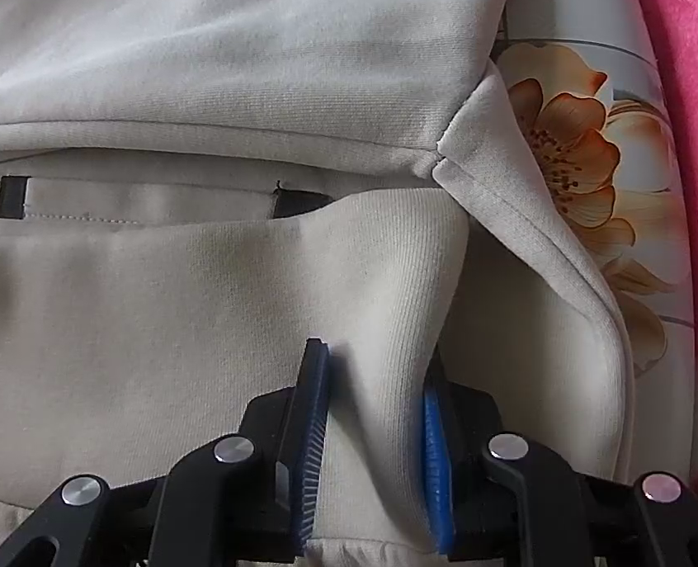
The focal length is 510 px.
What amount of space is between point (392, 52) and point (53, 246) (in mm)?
119

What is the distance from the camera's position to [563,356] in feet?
0.359

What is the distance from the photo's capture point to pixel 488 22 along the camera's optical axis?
136mm

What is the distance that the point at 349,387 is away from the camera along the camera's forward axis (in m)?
0.116

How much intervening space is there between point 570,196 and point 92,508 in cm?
13.6

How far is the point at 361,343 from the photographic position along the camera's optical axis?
0.386 feet

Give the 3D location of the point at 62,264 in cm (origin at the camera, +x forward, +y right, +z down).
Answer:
(14.0, -8.9, -0.4)

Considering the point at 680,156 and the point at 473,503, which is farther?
the point at 680,156

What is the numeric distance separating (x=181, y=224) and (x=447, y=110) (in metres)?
0.083

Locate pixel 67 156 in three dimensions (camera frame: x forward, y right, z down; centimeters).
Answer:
(15.4, -9.9, -4.2)

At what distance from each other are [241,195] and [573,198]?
0.319 feet

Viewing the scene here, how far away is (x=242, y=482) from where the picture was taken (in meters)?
0.075

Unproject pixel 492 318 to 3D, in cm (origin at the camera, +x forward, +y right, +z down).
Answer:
(12.2, 3.5, 0.9)

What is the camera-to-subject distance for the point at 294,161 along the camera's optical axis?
0.129 m

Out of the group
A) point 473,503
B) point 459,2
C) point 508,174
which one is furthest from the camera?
point 459,2

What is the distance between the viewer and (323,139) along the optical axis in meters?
0.124

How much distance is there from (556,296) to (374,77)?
0.074m

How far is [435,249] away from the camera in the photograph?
0.118 m

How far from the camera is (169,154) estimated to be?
14.9 cm

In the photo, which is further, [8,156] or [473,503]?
[8,156]

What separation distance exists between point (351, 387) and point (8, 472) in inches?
4.51

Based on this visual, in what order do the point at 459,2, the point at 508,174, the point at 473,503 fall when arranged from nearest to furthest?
the point at 473,503
the point at 508,174
the point at 459,2

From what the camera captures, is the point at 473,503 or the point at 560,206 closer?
the point at 473,503
